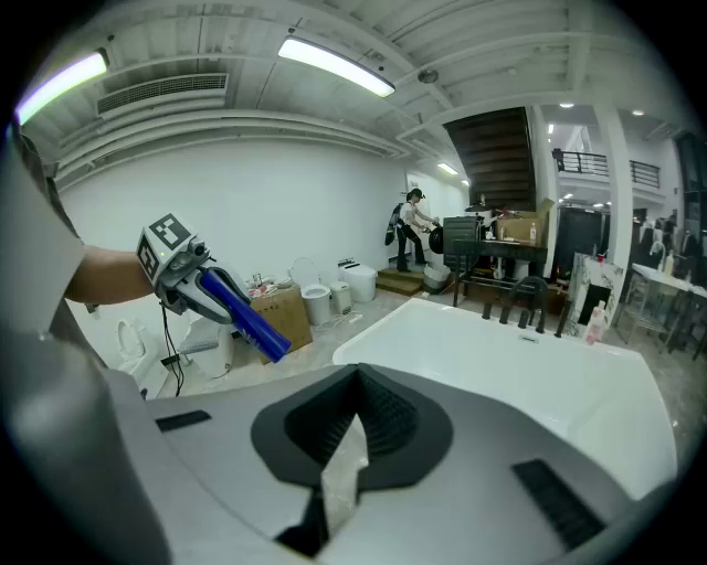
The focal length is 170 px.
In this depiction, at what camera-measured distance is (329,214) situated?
246.4cm

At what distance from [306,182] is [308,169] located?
8.31 inches

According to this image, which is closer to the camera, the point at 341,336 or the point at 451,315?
the point at 451,315

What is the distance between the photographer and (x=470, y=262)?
87.63 inches

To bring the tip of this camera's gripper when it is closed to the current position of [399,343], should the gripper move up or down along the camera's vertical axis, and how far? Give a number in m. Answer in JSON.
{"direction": "down", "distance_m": 0.331}

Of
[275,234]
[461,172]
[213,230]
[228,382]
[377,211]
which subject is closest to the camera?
[228,382]

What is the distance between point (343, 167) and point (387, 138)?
100.2 centimetres

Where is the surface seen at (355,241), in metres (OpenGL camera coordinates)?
(-0.015, 0.722, -2.864)

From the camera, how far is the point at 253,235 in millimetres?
1844

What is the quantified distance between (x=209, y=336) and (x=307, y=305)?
1.098 meters

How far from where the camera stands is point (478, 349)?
2.594ft

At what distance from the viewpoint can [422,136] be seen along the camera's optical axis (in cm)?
237.0

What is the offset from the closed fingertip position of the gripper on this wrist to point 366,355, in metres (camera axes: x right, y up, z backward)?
(0.060, -0.334, -0.728)

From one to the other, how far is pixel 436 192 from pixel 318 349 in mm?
5342

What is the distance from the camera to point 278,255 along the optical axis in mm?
2090

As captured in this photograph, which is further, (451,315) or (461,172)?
(461,172)

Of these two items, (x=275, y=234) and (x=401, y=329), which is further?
(x=275, y=234)

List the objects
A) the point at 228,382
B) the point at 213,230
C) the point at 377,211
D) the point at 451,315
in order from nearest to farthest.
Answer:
the point at 451,315
the point at 228,382
the point at 213,230
the point at 377,211

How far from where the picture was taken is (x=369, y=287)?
97.31 inches

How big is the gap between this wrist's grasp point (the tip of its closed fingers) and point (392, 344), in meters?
0.939

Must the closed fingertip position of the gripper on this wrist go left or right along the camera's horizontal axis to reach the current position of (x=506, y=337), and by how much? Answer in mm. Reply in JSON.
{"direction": "right", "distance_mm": 792}

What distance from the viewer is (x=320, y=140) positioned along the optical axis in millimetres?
1984

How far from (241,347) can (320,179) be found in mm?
2550

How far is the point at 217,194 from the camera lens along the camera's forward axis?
146.6 centimetres

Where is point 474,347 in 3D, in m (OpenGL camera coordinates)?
(0.680, -0.372, -0.809)

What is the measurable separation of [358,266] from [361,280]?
38.8 centimetres

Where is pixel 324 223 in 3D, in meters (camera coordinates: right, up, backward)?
(-0.482, 0.896, -2.433)
